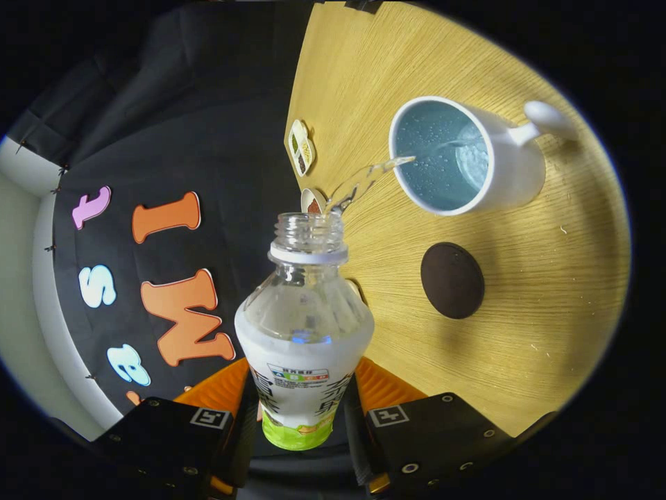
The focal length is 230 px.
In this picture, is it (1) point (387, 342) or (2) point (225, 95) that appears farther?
(2) point (225, 95)

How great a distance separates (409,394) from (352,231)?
1.438 feet

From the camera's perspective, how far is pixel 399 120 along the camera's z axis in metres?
0.12

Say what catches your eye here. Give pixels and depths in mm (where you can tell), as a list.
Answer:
- worktop (545, 292)
- coaster (452, 280): 264 mm
- cup (460, 156): 165 mm
- bottle (302, 326): 78 mm

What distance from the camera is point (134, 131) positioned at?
0.68 meters

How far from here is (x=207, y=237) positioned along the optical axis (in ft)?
2.29

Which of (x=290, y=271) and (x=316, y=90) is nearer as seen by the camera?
(x=290, y=271)

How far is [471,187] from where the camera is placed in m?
0.17

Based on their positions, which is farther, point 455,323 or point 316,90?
point 316,90

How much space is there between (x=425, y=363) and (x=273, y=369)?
386mm

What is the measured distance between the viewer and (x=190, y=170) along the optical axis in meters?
0.73

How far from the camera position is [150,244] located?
0.64 m

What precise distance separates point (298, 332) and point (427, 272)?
272 mm

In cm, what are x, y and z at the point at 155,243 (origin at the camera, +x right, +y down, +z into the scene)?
(-64.1, -3.6, 64.7)

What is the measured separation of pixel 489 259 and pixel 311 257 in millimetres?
223

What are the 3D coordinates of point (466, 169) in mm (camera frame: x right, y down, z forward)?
(123, -82, 167)

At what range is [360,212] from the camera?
45.0 centimetres

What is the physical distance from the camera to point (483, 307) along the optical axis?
22.4cm
